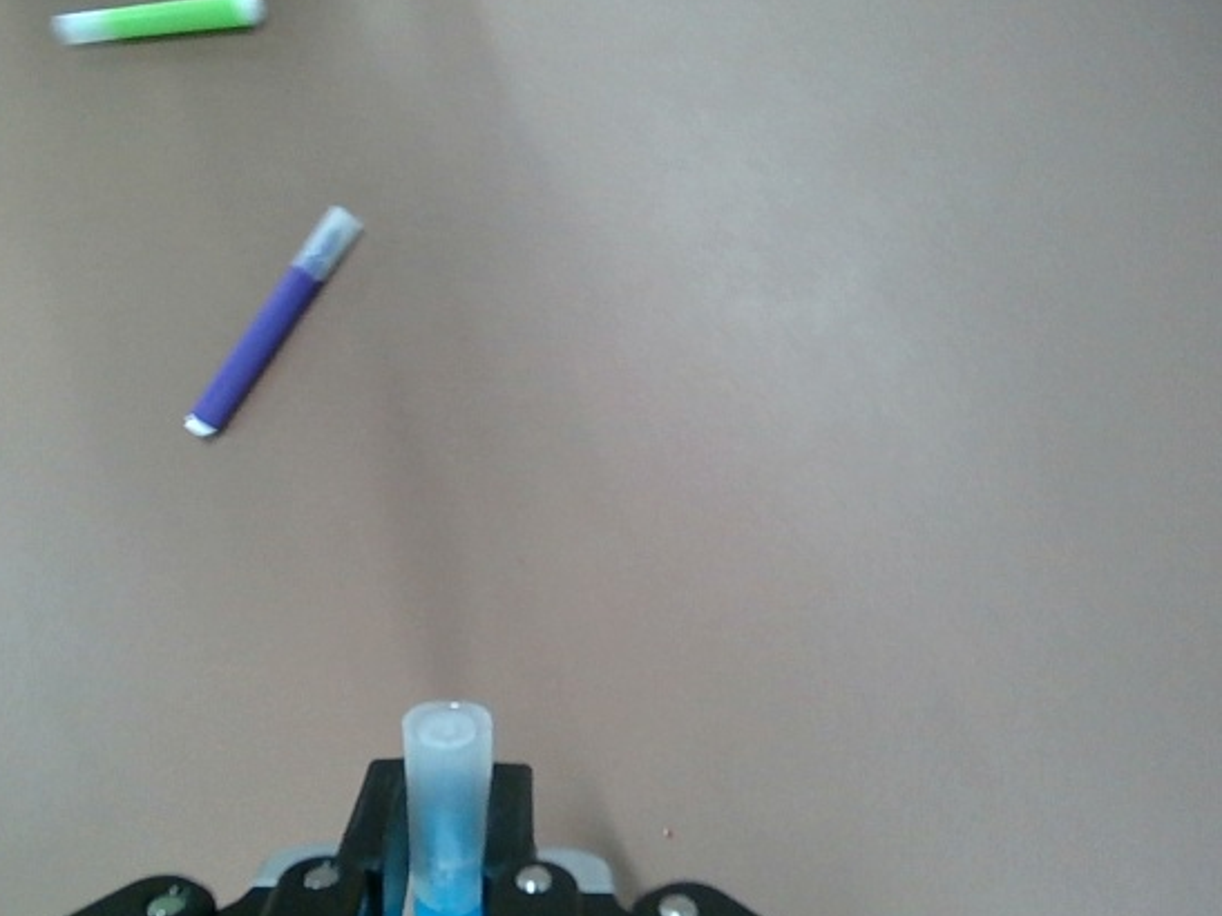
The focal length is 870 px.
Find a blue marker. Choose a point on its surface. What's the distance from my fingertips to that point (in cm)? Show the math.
Where the fingertips would meet: pixel (455, 818), depth ≈ 16.4 cm
Blue marker: pixel (336, 233), depth ≈ 42.3 cm
Forward = object depth - fingertip depth = 42.3 - 16.4 = 25.9 cm
Right of the fingertips ≈ -7.6 cm
Down from the fingertips ≈ -19.2 cm
Straight-line distance = √(forward² + right² + down²) = √(25.9² + (-7.6)² + (-19.2)²) = 33.1 cm
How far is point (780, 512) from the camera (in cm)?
34.5
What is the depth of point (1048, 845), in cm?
30.1
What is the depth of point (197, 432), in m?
0.435
